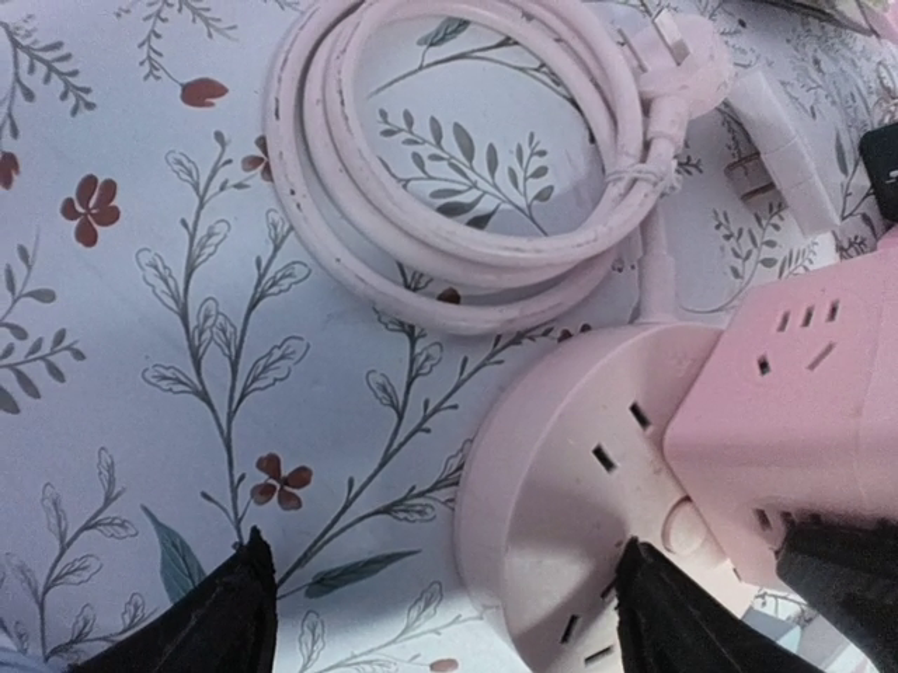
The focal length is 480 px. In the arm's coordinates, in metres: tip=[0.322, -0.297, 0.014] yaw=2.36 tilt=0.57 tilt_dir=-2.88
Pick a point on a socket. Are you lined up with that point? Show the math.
Socket: at (568, 477)
Spot straight below the gripper: (425, 542)
Error right in the image ≈ 0.021 m
Error up in the image ≈ 0.023 m
Image right, in the arm's axes = (cos(yaw), sin(yaw)) = (cos(2.36), sin(2.36)) = (-0.710, 0.704)
Image up, in the arm's axes = (-sin(yaw), cos(yaw)) = (-0.704, -0.710)
Move = error right × image right + error up × image up = 0.021 × (-0.710, 0.704) + 0.023 × (-0.704, -0.710) = (-0.031, -0.002) m
New position = tip + move = (0.322, -0.297) + (-0.031, -0.002) = (0.291, -0.299) m
Distance to move = √((-0.031)² + (-0.002)²) = 0.031 m
Lined up (within 0.02 m)? 0.031 ≥ 0.02, so no
